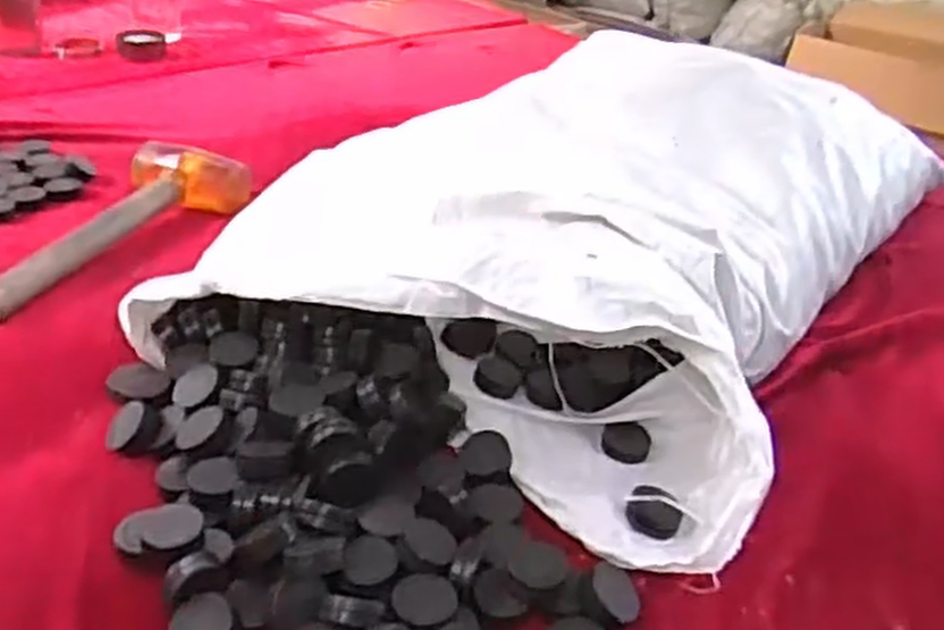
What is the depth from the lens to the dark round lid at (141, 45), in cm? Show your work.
Edges: (115, 45), (167, 45)
Actual size across the line of sight: about 7.4 cm
Apparent size = 167 - 115 = 52 px
Focal length: about 910 px
Depth = focal length * actual size / apparent size = 910 * 7.4 / 52 = 129.5 cm
